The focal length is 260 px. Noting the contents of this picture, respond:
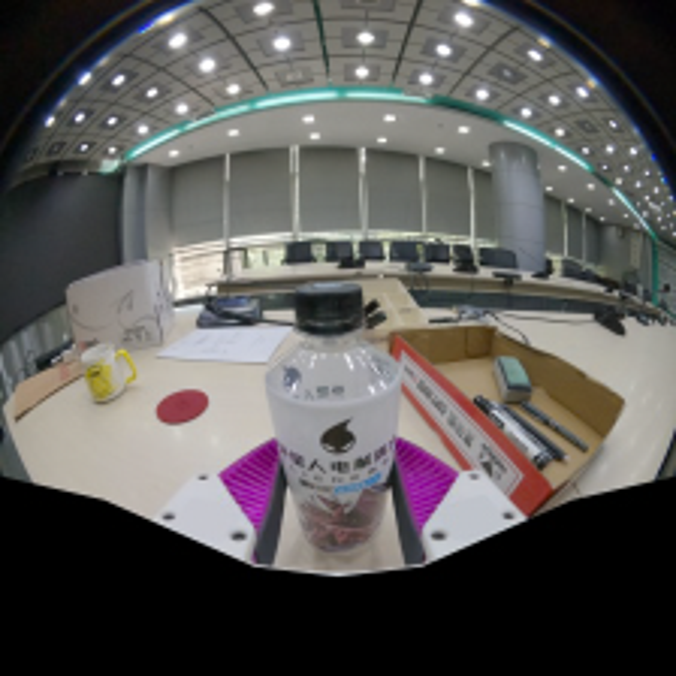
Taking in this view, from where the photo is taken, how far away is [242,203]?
4.36 meters

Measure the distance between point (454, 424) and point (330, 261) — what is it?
4.64 meters

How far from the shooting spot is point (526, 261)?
3.39 metres

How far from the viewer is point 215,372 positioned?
442mm

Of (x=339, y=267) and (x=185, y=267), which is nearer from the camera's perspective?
(x=339, y=267)

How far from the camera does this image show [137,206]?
306.4 cm

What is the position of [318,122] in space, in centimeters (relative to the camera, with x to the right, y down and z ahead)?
(-32.9, -331.0, 303.2)

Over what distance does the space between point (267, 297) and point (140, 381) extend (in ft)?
4.90

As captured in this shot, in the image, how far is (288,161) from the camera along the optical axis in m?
4.20

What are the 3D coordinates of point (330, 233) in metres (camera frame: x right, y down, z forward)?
(-0.179, -1.991, 4.850)

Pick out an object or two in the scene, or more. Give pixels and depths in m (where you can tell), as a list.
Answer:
- flat red disc (182, 405): 0.340 m
- open cardboard box (520, 402): 0.310 m
- white box (119, 300): 0.488 m
- pale table (212, 363): 0.478 m
- water bottle (333, 439)

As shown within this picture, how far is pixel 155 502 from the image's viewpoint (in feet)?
0.56

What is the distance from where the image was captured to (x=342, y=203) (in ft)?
15.31

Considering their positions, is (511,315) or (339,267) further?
(339,267)

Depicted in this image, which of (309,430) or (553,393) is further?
(553,393)

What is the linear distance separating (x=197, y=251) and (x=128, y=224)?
5.582ft

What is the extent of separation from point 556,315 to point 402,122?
3880 millimetres

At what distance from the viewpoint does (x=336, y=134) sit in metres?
3.56
